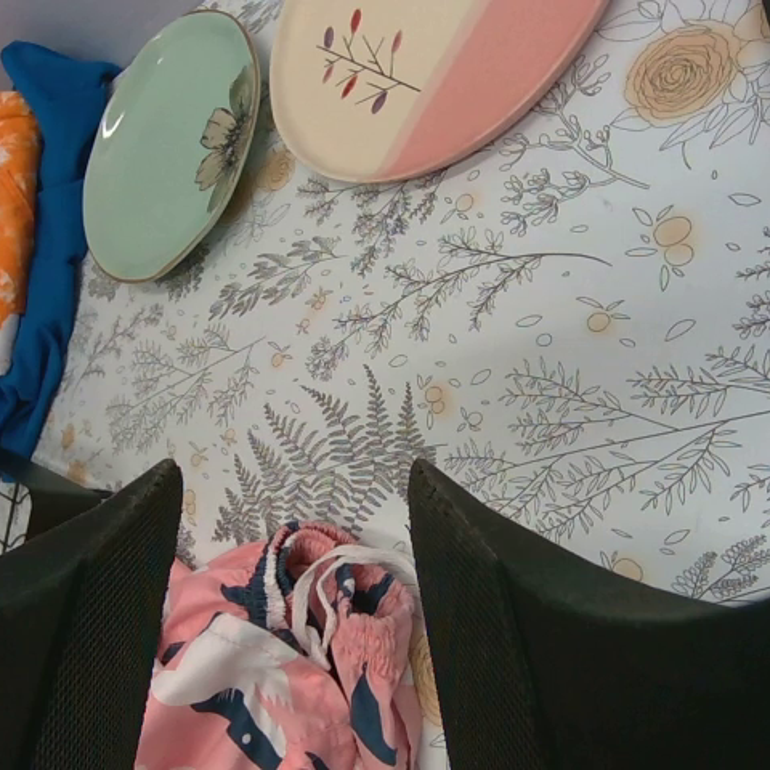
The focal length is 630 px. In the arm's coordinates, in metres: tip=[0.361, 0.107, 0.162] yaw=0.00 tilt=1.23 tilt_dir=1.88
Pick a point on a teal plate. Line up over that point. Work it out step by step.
Teal plate: pixel (178, 121)
Where the gripper would land: (537, 504)
Offset right in the image: about -0.232 m
Offset up in the image: about 0.286 m
Image right, in the arm's axes = (cos(yaw), sin(yaw)) = (cos(0.00), sin(0.00)) = (1.000, 0.000)
Image up, in the arm's axes = (-sin(yaw), cos(yaw)) = (0.000, 1.000)
Move = offset right * image right + offset up * image up = -0.232 * (1.000, 0.000) + 0.286 * (0.000, 1.000) = (-0.232, 0.286) m
New position = tip + move = (0.361, 0.107) + (-0.232, 0.286) = (0.129, 0.393) m
Length of the move = sqrt((-0.232)^2 + 0.286^2) = 0.368 m
Lined up already (within 0.02 m)? 0.368 >= 0.02, so no
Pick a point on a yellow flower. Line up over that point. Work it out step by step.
Yellow flower: pixel (685, 71)
Where the gripper would land: (537, 504)
Offset right in the image: about 0.076 m
Offset up in the image: about 0.164 m
Image right, in the arm's axes = (cos(yaw), sin(yaw)) = (cos(0.00), sin(0.00)) = (1.000, 0.000)
Image up, in the arm's axes = (-sin(yaw), cos(yaw)) = (0.000, 1.000)
Move = offset right * image right + offset up * image up = 0.076 * (1.000, 0.000) + 0.164 * (0.000, 1.000) = (0.076, 0.164) m
New position = tip + move = (0.361, 0.107) + (0.076, 0.164) = (0.437, 0.271) m
Length of the move = sqrt(0.076^2 + 0.164^2) = 0.181 m
Lined up already (within 0.02 m)? 0.181 >= 0.02, so no
